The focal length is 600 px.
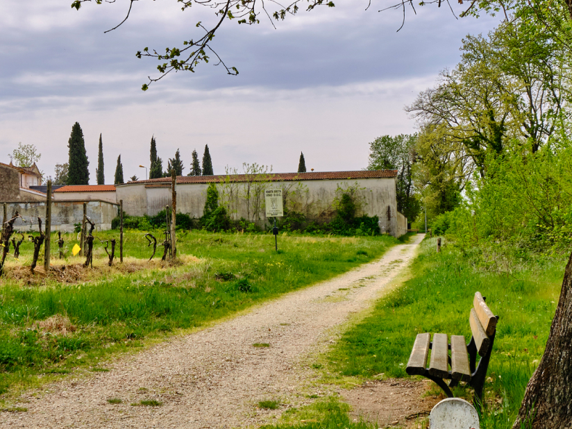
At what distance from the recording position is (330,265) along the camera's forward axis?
2075cm

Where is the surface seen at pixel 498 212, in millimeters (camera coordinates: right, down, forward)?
(5956, -64, 17071)

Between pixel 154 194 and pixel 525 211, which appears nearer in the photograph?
pixel 525 211

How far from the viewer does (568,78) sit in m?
23.5

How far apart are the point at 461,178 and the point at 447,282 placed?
23.4m

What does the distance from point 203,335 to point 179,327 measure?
65 cm

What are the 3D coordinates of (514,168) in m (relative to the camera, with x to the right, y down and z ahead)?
(6.26, -1.28, 16.64)

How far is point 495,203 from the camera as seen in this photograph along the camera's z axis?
56.2 ft

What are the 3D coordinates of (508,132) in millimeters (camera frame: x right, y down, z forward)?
(10823, -4001, 29414)

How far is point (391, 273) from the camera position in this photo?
761 inches

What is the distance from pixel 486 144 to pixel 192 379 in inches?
978

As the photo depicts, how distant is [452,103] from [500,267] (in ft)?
57.2

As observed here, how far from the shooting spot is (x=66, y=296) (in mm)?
9758

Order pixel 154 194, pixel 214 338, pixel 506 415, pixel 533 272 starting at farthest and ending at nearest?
pixel 154 194
pixel 533 272
pixel 214 338
pixel 506 415

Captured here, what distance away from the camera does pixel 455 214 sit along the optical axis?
20683 millimetres

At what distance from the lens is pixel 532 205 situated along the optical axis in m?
16.1

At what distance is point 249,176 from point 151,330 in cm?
3225

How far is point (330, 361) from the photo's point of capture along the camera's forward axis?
774 cm

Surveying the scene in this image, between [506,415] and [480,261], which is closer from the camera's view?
[506,415]

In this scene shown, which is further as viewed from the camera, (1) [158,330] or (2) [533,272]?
(2) [533,272]

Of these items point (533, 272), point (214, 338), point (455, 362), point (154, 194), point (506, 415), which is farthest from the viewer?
point (154, 194)

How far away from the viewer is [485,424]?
401cm

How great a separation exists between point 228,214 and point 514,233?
2550cm
